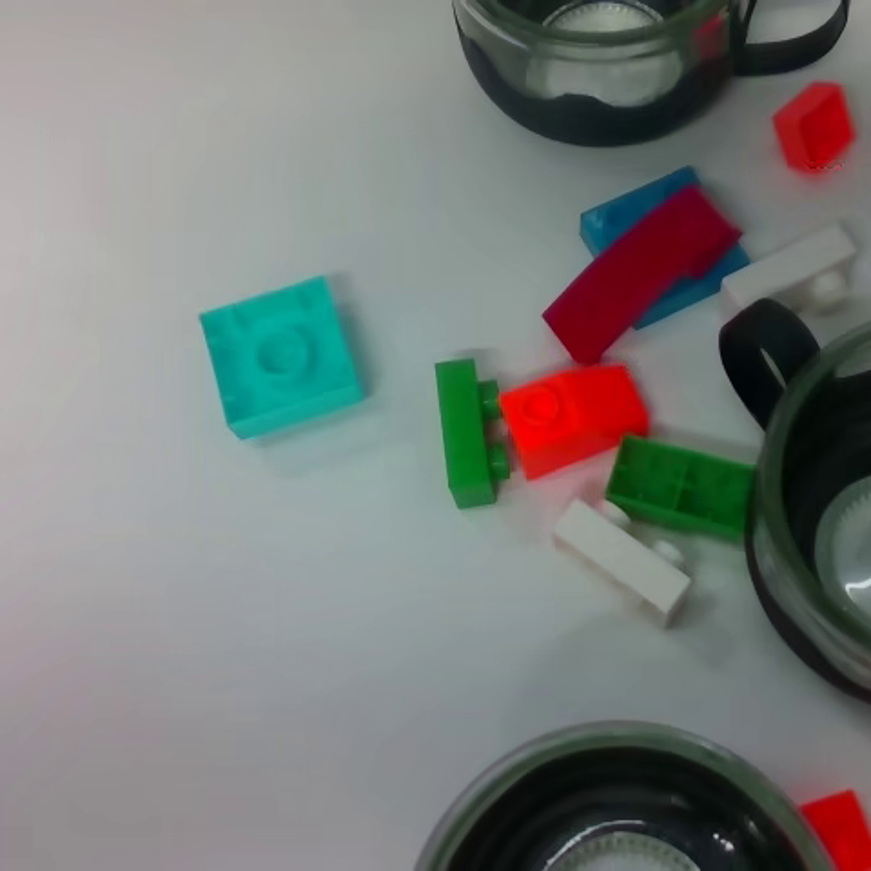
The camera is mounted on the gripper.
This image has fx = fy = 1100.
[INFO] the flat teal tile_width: 3.2 cm.
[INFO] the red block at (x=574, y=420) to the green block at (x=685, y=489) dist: 2.9 cm.
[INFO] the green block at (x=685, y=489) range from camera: 24.5 cm.
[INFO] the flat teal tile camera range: 26.1 cm.
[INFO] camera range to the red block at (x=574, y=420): 24.6 cm.
